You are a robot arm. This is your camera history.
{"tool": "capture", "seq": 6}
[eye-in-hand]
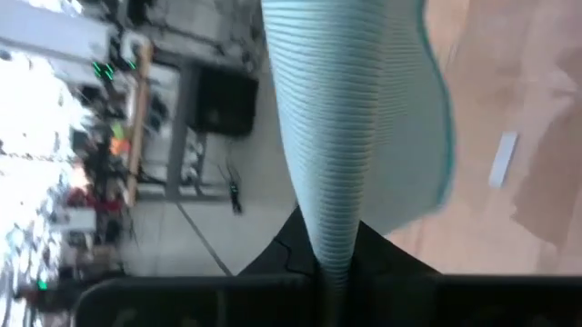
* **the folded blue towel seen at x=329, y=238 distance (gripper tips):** 3.7 centimeters
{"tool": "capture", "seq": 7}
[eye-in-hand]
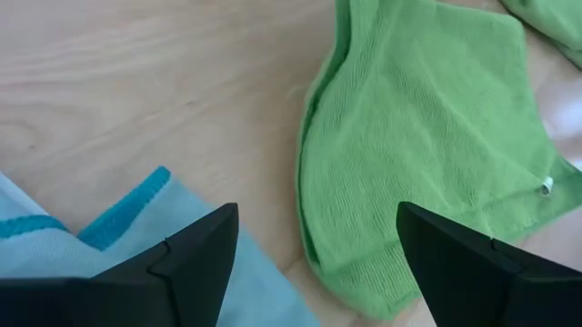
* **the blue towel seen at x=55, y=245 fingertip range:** 8.8 centimeters
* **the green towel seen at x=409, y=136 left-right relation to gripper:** right
